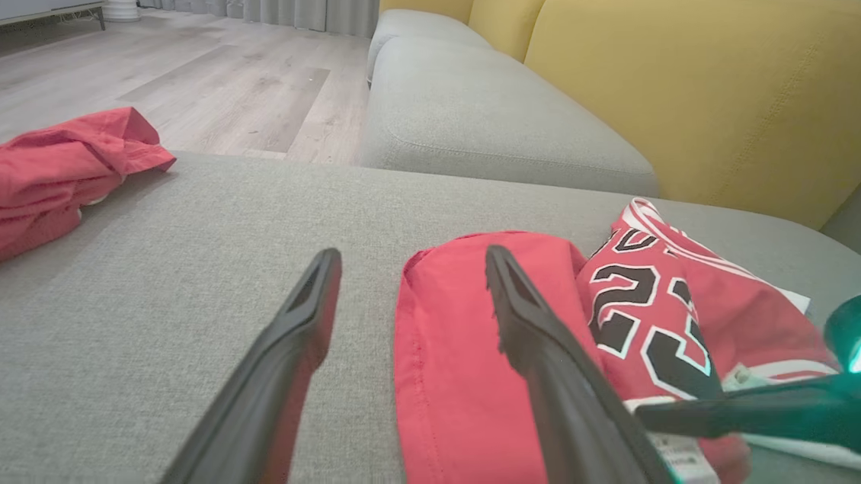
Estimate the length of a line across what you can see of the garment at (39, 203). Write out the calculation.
Real span ≈ 7.4 cm
Edge pixels: (11, 140), (55, 238)
Span in the image = √((55 − 11)² + (238 − 140)²) = 107 px
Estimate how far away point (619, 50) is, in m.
0.948
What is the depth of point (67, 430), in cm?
16.7
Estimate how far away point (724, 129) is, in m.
0.637
